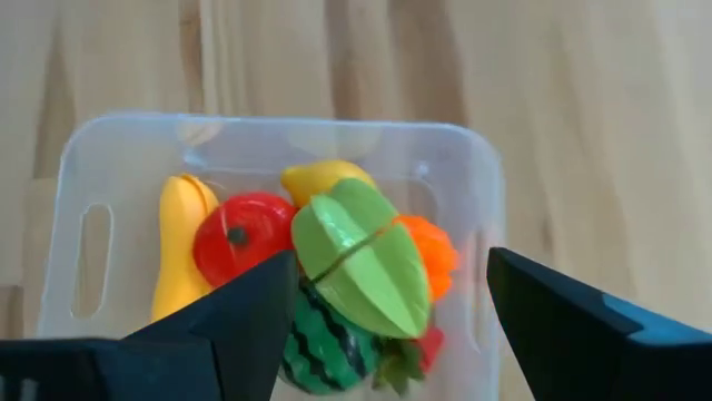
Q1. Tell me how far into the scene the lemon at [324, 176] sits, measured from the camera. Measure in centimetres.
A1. 18.2

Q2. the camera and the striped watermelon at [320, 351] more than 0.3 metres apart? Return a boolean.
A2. false

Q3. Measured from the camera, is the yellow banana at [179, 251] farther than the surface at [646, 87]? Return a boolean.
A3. false

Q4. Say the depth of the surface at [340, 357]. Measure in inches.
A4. 6.8

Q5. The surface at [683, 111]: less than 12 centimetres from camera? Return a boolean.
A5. false

